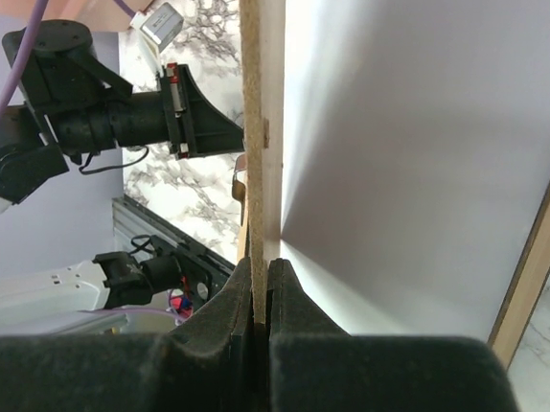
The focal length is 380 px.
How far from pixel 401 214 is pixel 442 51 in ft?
0.48

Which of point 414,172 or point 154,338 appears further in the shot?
point 414,172

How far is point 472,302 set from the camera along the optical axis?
1.059ft

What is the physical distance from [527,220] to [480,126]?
0.08 metres

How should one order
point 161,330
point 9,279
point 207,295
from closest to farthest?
point 9,279 → point 207,295 → point 161,330

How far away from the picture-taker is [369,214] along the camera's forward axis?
38.7 cm

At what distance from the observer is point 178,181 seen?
0.65 meters

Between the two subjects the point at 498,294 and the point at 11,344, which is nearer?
the point at 11,344

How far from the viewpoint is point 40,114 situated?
0.34 meters

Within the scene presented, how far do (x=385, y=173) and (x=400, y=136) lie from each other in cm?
3.8

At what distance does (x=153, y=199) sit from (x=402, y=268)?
514 millimetres

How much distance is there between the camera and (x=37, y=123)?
35.8cm

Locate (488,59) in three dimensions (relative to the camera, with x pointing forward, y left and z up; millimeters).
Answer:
(288, -165, 113)

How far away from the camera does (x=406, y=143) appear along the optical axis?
0.35 m

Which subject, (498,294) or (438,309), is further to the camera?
(438,309)

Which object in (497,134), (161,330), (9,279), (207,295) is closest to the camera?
(497,134)

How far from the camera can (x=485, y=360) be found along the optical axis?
0.03 meters

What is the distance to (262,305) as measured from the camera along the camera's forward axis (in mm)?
94

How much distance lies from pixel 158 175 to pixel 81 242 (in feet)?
1.02

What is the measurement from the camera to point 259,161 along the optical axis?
88 millimetres

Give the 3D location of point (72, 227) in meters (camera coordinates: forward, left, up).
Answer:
(0.834, 0.447, -0.048)

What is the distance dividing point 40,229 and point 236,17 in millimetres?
612

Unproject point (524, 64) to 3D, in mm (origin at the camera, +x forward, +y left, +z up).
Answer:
(272, -183, 104)
